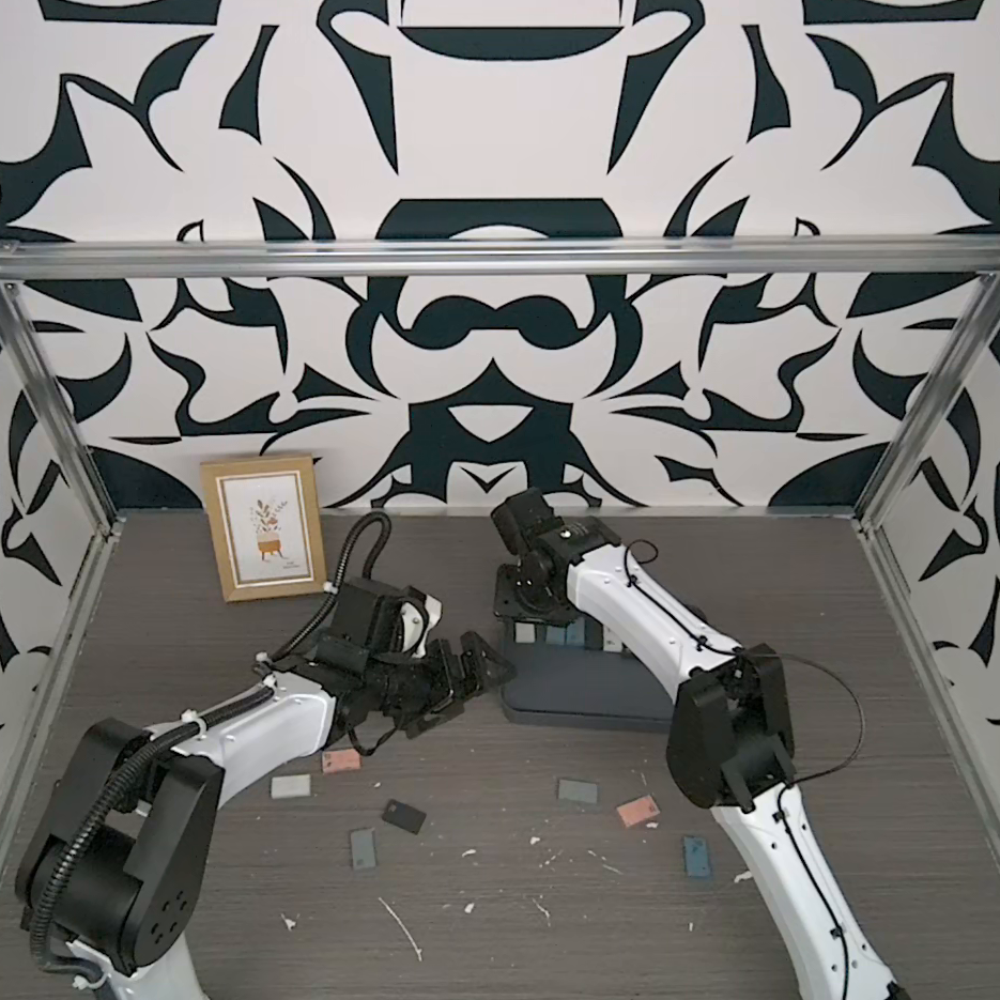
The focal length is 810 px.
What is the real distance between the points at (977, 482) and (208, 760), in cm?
101.6
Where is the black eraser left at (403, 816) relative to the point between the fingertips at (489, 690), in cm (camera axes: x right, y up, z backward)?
-9.7, -14.8, -3.1
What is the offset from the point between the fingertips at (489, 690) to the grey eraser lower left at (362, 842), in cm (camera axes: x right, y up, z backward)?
-14.1, -16.9, -0.1
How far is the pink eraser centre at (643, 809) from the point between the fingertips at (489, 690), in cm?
22.7
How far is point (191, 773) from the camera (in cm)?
49.0
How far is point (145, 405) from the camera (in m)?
1.12
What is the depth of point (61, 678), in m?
1.08
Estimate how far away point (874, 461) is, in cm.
120.5
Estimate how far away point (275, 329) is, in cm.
103.4
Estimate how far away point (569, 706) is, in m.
0.99
